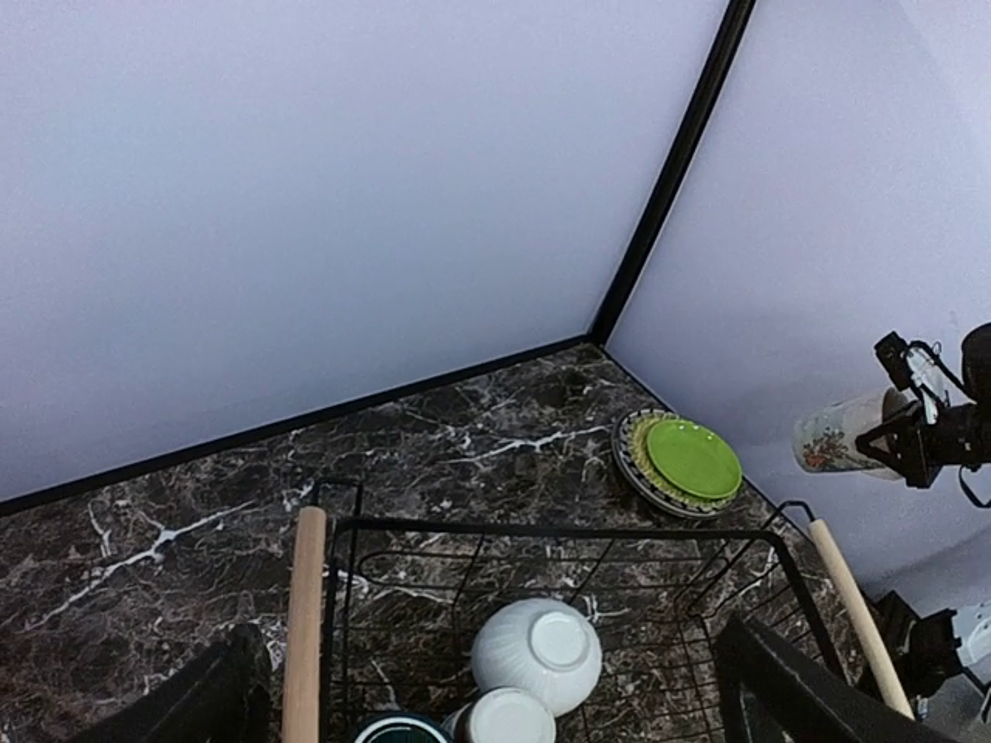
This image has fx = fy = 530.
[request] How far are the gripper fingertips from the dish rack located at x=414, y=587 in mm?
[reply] It measures 440 mm.
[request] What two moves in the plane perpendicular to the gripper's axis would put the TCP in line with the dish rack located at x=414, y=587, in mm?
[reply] Shift 72 mm left and 309 mm down.
